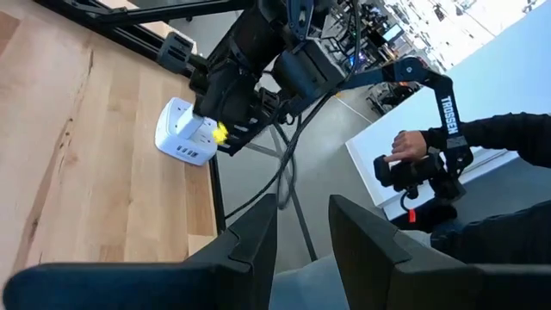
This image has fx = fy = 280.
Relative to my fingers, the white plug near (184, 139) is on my left.
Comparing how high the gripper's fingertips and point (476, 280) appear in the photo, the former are higher.
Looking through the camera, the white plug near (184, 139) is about 46.2 cm away.
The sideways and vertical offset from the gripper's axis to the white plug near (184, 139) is 16.5 cm left and 7.4 cm down.
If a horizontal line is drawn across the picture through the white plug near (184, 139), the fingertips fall below it.
